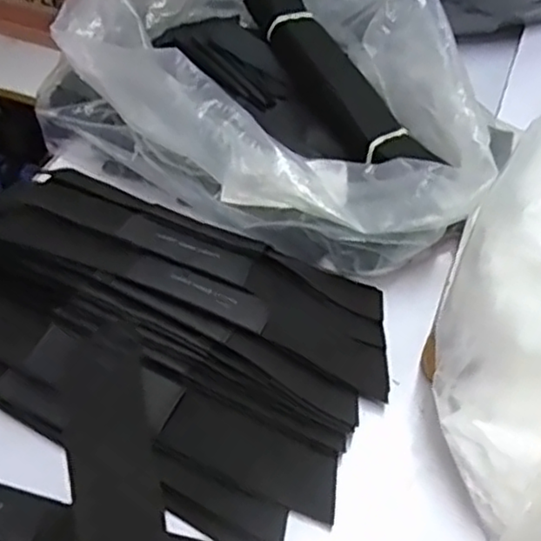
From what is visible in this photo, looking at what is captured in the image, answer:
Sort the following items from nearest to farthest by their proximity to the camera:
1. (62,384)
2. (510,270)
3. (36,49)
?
(510,270)
(62,384)
(36,49)

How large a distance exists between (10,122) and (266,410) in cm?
80.6

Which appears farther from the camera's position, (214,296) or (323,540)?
(214,296)

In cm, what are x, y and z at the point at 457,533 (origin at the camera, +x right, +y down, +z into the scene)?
(11.9, 16.7, 43.4)

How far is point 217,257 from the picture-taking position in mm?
536

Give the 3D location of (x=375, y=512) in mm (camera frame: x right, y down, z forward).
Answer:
(67, 155, 439)

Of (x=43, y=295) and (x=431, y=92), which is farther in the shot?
(x=431, y=92)

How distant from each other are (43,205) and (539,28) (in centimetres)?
62.9

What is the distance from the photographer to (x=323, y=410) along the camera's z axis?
47.1 centimetres

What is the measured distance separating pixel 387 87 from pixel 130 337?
326 mm

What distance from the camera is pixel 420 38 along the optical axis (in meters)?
0.584

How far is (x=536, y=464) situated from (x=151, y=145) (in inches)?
15.24

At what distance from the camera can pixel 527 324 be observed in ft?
1.332

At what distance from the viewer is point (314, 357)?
49.6 cm

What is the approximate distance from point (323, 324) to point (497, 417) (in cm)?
14.4

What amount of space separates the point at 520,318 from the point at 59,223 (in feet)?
1.094

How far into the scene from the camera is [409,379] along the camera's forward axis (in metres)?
0.503

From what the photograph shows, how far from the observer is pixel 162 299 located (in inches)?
19.38

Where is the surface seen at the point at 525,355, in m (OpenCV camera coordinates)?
(0.155, 0.052, 0.410)

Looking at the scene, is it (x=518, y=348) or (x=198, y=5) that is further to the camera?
(x=198, y=5)

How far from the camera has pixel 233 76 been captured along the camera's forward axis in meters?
0.642

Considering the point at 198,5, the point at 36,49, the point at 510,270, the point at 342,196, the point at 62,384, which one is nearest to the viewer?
the point at 510,270

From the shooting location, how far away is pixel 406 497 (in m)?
0.448
